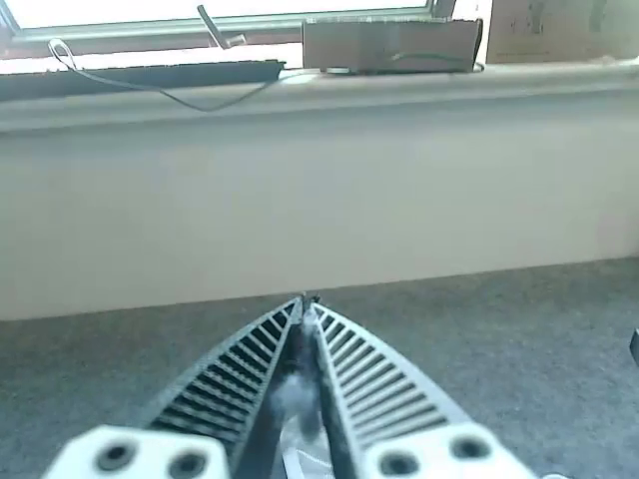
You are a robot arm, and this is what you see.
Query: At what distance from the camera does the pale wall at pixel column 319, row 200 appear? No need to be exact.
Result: Looks like 0.54 m.
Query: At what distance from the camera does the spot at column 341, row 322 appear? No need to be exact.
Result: Looks like 0.12 m.
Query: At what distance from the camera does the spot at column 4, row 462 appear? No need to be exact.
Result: Looks like 0.36 m.
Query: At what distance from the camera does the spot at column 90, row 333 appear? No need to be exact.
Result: Looks like 0.53 m.
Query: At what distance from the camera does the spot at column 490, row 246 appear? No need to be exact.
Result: Looks like 0.60 m.
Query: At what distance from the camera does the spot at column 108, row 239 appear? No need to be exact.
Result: Looks like 0.53 m.
